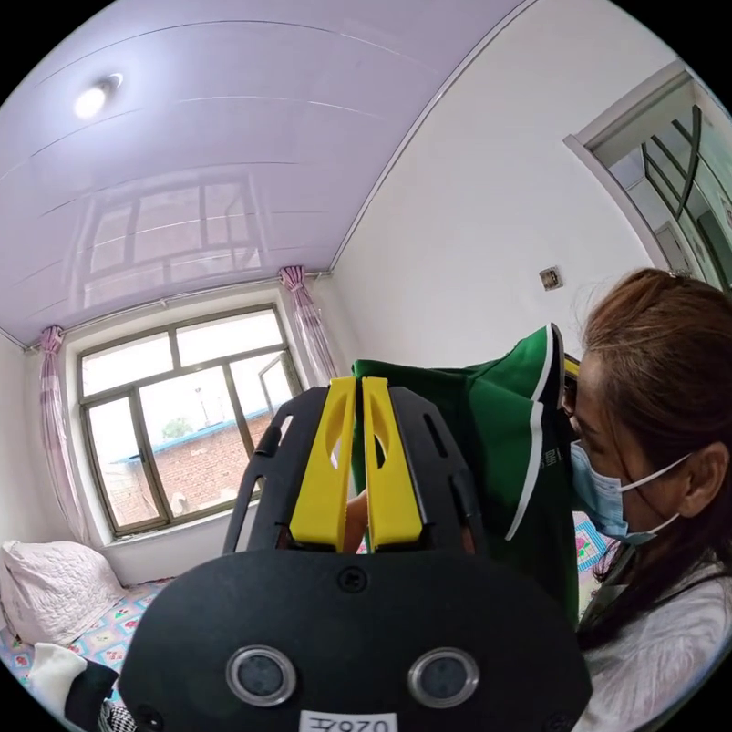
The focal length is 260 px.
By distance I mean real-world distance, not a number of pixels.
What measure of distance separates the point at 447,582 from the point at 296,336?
269.1cm

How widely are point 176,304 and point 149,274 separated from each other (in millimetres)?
479

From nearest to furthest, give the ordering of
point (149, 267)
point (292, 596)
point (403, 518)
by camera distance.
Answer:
point (292, 596) < point (403, 518) < point (149, 267)

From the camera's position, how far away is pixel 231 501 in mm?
2076

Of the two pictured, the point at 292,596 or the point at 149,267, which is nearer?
the point at 292,596

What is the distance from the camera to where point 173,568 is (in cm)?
158.9

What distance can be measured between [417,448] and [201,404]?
286.8cm

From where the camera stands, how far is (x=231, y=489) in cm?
217.6

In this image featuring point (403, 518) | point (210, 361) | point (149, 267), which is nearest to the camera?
point (403, 518)

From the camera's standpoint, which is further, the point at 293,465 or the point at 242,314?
the point at 242,314

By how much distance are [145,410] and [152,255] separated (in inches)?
62.13

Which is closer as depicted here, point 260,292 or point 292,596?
point 292,596

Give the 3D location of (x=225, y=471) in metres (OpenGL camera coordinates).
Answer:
(-1.418, -1.044, -2.225)

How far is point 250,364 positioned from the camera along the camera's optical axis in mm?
2619

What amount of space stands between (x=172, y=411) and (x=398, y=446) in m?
2.982

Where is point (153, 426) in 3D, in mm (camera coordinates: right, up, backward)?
(-2239, -595, -2110)

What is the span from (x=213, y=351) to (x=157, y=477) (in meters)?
1.501

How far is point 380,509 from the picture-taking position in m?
0.066

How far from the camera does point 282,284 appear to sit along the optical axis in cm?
273.6

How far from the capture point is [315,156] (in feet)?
5.230

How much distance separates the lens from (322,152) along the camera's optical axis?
158.5 cm

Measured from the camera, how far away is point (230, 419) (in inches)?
94.28

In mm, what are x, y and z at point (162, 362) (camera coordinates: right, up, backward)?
(-2216, 74, -2296)
